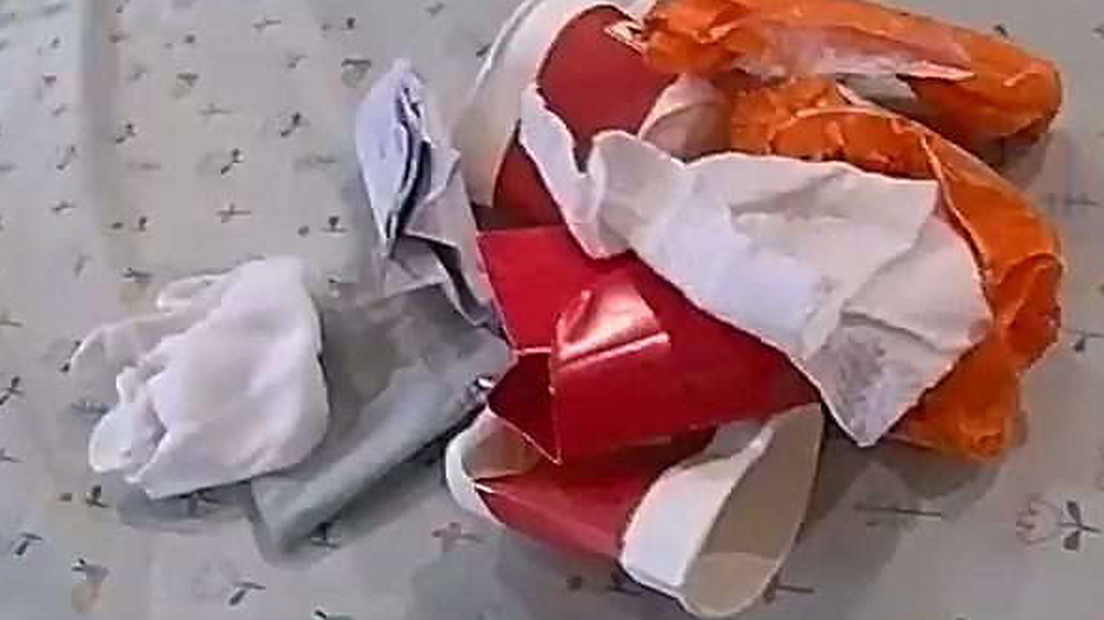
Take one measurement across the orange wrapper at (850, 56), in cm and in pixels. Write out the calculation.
Actual span ≈ 13.4 cm
Opposite edges: (661, 3), (1056, 114)
Span in pixels = √((1056 - 661)² + (114 - 3)²) = 410 px
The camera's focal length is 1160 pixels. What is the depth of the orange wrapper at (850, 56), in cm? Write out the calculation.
Depth = focal length · actual span / span in pixels = 1160 · 13.4 / 410 = 37.9 cm
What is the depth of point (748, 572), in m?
0.299
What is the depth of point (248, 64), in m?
0.501
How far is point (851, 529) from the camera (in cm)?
32.2
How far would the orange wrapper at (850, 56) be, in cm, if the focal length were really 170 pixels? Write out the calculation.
Depth = focal length · actual span / span in pixels = 170 · 13.4 / 410 = 5.6 cm
